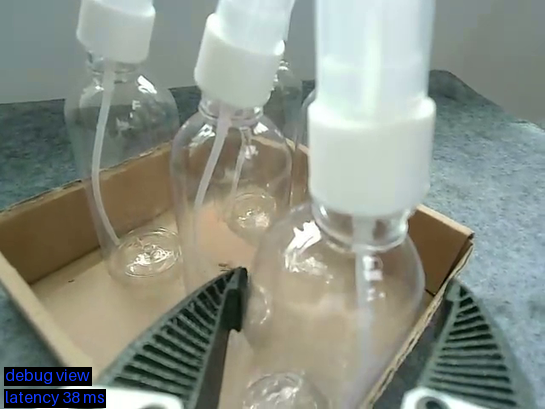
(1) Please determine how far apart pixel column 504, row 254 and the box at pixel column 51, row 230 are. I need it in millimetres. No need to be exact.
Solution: 245
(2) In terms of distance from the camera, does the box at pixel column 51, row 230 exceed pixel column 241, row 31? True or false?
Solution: true
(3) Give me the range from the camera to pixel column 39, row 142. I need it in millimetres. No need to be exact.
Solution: 278
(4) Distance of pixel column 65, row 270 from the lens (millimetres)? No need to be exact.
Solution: 190
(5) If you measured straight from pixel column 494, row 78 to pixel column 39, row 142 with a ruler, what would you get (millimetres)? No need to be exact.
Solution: 539
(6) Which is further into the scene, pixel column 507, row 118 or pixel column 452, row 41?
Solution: pixel column 452, row 41
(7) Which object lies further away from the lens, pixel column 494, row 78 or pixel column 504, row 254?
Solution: pixel column 494, row 78
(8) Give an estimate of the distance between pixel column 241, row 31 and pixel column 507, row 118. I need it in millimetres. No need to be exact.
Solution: 376
